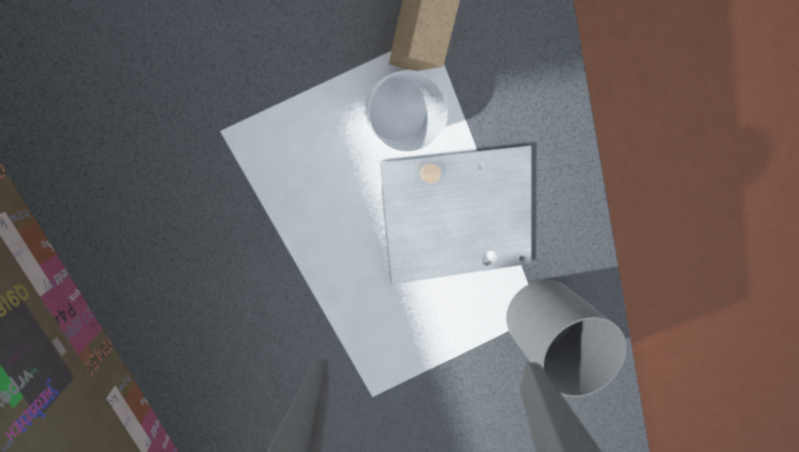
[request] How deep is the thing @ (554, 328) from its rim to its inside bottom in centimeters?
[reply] 9.4 cm
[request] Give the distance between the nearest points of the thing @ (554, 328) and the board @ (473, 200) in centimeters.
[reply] 2.9 cm
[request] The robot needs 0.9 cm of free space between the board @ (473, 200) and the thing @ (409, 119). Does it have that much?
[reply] Yes
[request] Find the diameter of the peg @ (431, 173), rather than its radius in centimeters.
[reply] 2.0 cm
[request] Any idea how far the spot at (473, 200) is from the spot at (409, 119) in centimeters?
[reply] 11.3 cm
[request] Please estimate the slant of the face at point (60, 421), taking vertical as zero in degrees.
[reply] 0 deg
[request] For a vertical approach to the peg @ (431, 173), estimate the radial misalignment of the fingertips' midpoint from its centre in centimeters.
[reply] 8.9 cm
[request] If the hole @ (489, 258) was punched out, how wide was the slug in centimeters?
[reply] 1.8 cm
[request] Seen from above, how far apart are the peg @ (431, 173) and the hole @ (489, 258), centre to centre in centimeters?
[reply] 12.5 cm
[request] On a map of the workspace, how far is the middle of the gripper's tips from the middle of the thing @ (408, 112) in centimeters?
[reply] 7.1 cm
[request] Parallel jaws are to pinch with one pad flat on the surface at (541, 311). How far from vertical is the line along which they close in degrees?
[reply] 90 deg
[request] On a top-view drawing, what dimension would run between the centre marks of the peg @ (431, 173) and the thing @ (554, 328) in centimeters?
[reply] 23.6 cm
